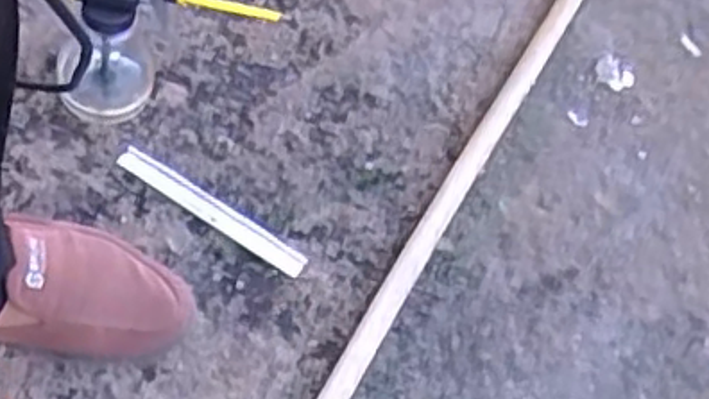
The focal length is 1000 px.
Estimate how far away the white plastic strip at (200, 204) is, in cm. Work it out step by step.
Edge pixels: (120, 152), (304, 270)
Real span ≈ 18.3 cm
Span in the image = √((304 − 120)² + (270 − 152)²) = 219 px
Distance from the camera = focal length × real span ÷ span in the image = 1000 × 18.3 ÷ 219 = 83.6 cm
